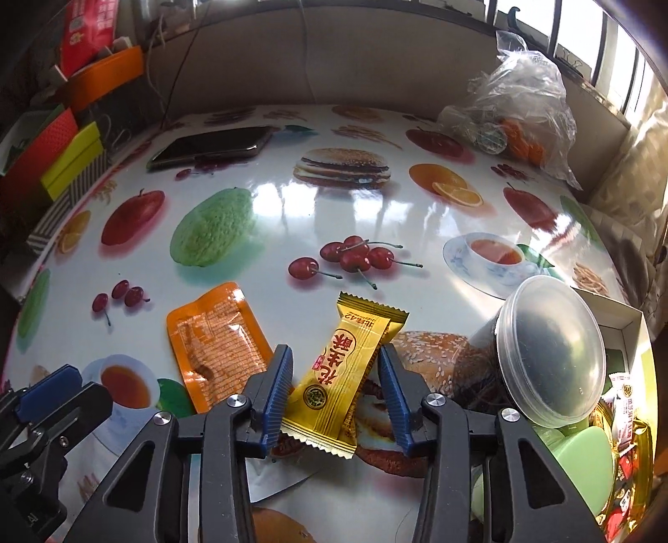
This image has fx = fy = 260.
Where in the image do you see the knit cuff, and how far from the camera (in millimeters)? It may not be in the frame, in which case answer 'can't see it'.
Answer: can't see it
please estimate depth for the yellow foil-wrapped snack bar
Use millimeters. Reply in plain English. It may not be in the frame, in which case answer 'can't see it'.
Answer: In camera coordinates, the yellow foil-wrapped snack bar has a depth of 106 millimeters.
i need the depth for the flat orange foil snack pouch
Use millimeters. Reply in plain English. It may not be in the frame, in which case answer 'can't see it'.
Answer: The flat orange foil snack pouch lies at roughly 130 millimeters from the camera.
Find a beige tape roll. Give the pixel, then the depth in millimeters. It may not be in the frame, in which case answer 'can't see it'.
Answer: can't see it
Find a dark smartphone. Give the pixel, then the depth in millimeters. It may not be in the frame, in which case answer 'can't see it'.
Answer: (212, 145), 254 millimeters
